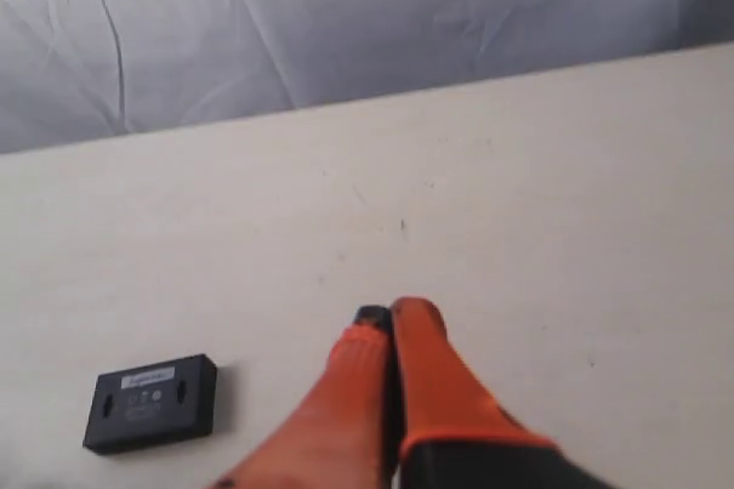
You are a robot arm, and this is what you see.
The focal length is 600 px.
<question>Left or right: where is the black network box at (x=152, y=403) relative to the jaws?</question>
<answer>left</answer>
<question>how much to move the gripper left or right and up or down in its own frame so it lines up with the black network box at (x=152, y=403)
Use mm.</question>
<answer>left: 164, then down: 215</answer>
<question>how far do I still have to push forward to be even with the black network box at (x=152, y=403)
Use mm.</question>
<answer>245</answer>
